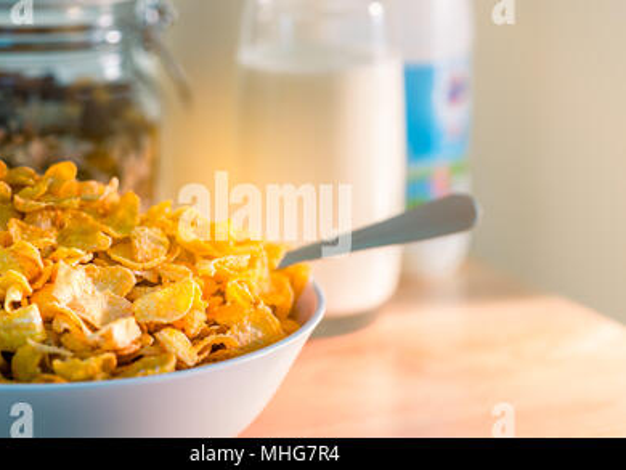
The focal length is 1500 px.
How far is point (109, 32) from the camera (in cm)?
73.6
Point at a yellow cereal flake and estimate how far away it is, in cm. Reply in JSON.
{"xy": [15, 328], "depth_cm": 51.4}
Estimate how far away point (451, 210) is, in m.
0.609
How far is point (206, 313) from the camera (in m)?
0.557
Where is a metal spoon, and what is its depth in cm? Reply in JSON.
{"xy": [397, 230], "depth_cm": 62.0}
